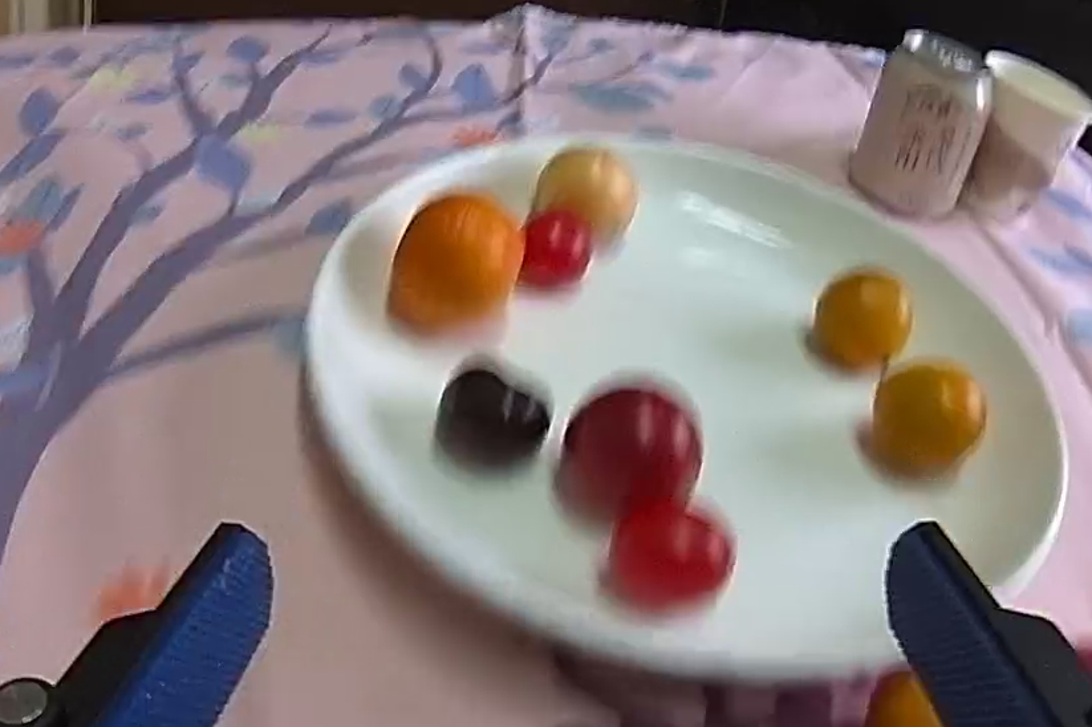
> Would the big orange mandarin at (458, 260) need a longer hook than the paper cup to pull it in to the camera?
no
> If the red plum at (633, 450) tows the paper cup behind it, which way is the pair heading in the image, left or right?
left
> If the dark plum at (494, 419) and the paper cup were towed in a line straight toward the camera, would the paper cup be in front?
no
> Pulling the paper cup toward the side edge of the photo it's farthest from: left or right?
left
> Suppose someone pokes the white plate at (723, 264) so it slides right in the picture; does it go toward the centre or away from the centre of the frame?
away from the centre
